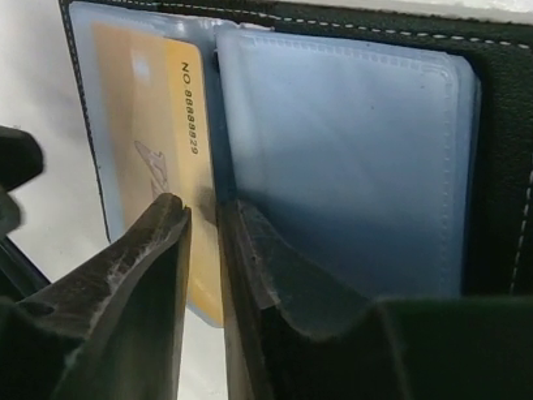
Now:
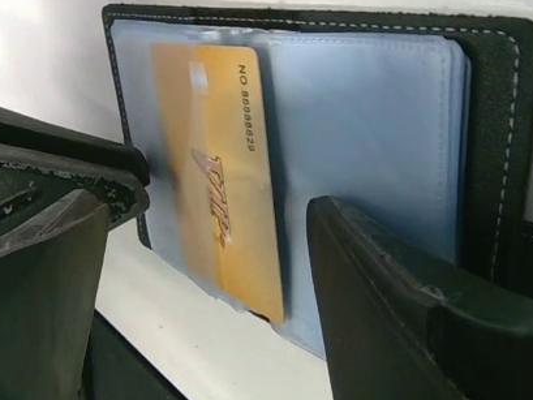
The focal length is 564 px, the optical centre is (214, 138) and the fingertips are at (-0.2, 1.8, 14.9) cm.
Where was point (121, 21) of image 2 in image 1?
[79, 3]
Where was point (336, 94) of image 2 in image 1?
[315, 110]
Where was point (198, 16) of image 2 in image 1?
[162, 2]
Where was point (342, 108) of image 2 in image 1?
[321, 127]
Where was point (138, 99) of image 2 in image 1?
[91, 86]
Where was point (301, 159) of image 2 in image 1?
[266, 174]
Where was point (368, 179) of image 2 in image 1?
[348, 209]
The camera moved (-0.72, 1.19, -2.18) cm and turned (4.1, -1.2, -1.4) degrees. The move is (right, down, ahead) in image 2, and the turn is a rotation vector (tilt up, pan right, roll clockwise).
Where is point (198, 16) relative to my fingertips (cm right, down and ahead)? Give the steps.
In image 1: (162, 2)
Lens distortion: small
Corrected for the turn = (162, 2) rotated by (-4.1, 1.2, 1.4) degrees = (177, 43)
Parallax in y = 43 - 16 = 27 px
Pixels from centre = 43 - 138 = -95 px
Depth = (focal length × move down - pixels from centre × move ahead) / parallax = (564 × 1.19 - (-95) × (-2.18)) / 27 = (671.16 - 207.1) / 27 = 464.06 / 27 = 17.2 cm
Right of the camera = (x - centre x) × depth / focal length = (198 - 214) × 17.2 / 564 = -0.5 cm
Down from the camera = (y - centre y) × depth / focal length = (16 - 138) × 17.2 / 564 = -3.7 cm
From the fingertips = (right, down, depth) - fingertips = (-0.5, -3.7, 17.2) - (-0.2, 1.8, 14.9) = (-0.3, -5.5, 2.3) cm
If I closed now, would that point be between the fingertips? no
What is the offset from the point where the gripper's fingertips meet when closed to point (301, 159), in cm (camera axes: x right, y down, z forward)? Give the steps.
In image 1: (266, 174)
Lens distortion: small
Corrected for the turn = (266, 174) rotated by (-4.1, 1.2, 1.4) degrees = (277, 216)
Parallax in y = 216 - 159 = 57 px
Pixels from centre = 216 - 138 = 78 px
Depth = (focal length × move down - pixels from centre × move ahead) / parallax = (564 × 1.19 - 78 × (-2.18)) / 57 = (671.16 - (-170.04)) / 57 = 841.2 / 57 = 14.8 cm
Right of the camera = (x - centre x) × depth / focal length = (301 - 214) × 14.8 / 564 = 2.3 cm
Down from the camera = (y - centre y) × depth / focal length = (159 - 138) × 14.8 / 564 = 0.6 cm
From the fingertips = (right, down, depth) - fingertips = (2.3, 0.6, 14.8) - (-0.2, 1.8, 14.9) = (2.5, -1.2, -0.1) cm
If I closed now, would that point be between the fingertips? maybe
